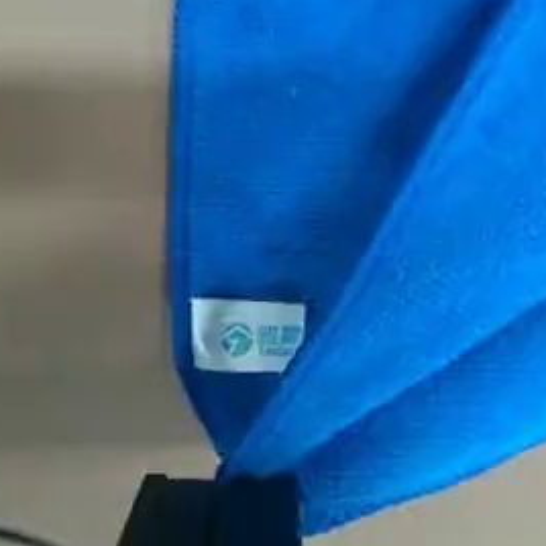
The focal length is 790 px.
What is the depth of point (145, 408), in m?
0.25
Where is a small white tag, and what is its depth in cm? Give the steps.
Pixel: (247, 337)
Edge pixels: (248, 300), (248, 371)
Size in the image = 371 − 300 = 71 px
Physical size ≈ 2.2 cm
Depth = focal length × physical size / size in the image = 790 × 2.2 / 71 = 24.5 cm
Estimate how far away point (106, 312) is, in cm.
23.2
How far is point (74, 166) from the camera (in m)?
0.21
